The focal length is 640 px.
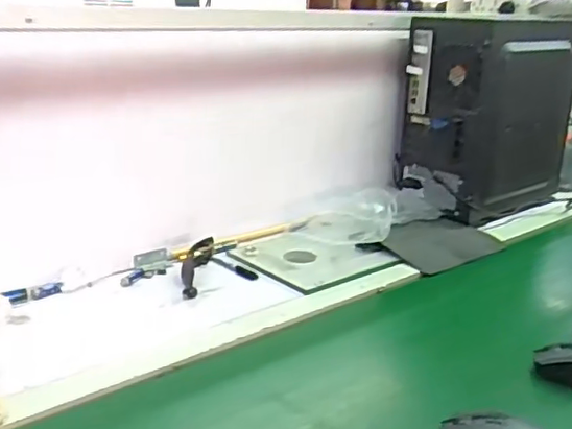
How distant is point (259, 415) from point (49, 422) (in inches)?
8.65

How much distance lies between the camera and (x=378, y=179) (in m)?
1.324

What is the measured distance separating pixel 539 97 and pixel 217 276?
0.740 meters

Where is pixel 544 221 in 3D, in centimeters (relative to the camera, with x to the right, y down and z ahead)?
(56.3, 1.6, 140.3)

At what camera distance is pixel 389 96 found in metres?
1.304

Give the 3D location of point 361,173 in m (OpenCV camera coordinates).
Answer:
(0.154, -0.083, 1.309)

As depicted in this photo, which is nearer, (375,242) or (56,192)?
(56,192)

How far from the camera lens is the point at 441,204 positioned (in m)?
1.308

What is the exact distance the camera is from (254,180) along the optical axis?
3.862 feet

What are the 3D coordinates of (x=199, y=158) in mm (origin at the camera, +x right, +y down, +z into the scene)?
(-147, -96, 1094)

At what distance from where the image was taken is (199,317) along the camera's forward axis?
0.876 meters

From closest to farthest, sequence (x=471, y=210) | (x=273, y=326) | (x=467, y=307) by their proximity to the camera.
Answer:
(x=273, y=326), (x=467, y=307), (x=471, y=210)

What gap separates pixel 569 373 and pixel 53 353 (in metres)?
0.623

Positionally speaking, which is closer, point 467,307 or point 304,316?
point 304,316

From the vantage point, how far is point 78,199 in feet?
3.192

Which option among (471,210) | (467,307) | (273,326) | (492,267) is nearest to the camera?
(273,326)

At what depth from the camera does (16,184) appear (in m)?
0.914

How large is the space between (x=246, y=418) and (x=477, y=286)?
51.7 cm

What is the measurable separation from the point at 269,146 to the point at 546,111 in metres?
0.578

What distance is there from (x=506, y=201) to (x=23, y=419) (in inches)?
40.54

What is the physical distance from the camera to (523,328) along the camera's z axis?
934mm

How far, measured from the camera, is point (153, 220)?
1055 mm

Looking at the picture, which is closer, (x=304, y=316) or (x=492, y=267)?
(x=304, y=316)
